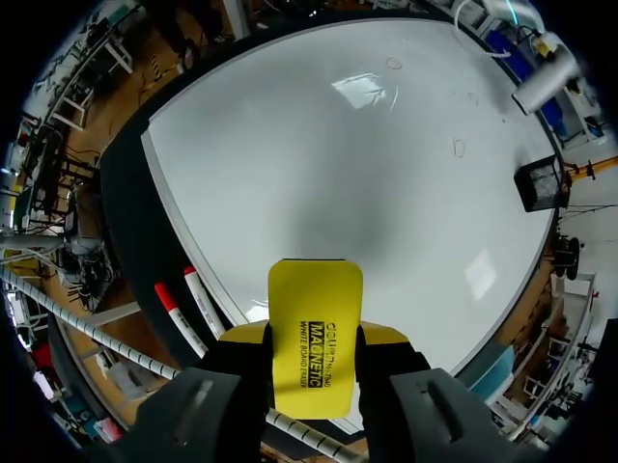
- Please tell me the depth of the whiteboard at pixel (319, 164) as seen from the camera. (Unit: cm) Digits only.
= 20.2
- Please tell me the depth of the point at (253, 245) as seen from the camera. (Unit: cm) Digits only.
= 19.7
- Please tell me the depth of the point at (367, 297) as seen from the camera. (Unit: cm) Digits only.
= 19.6
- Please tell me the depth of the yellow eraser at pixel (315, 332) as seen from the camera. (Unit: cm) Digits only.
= 9.3
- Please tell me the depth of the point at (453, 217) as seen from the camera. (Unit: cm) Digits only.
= 20.3
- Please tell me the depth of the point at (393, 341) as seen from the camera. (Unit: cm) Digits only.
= 8.0
